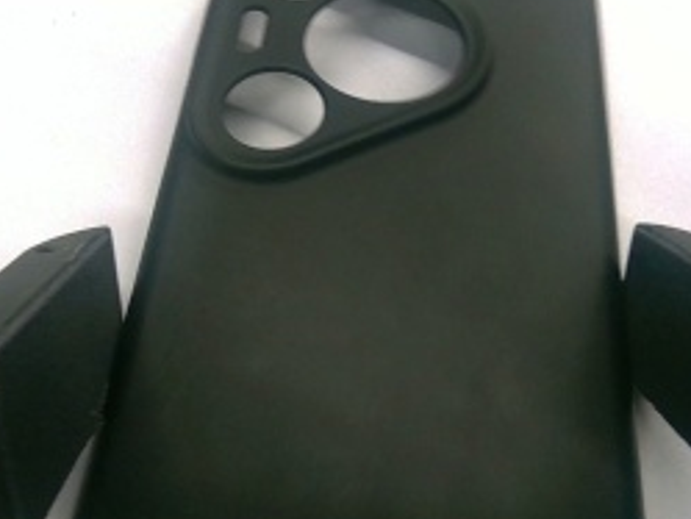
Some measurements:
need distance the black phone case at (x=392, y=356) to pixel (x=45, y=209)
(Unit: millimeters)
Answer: 70
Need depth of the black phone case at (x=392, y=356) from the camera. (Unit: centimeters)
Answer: 8.0
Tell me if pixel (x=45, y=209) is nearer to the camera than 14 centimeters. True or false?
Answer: True.
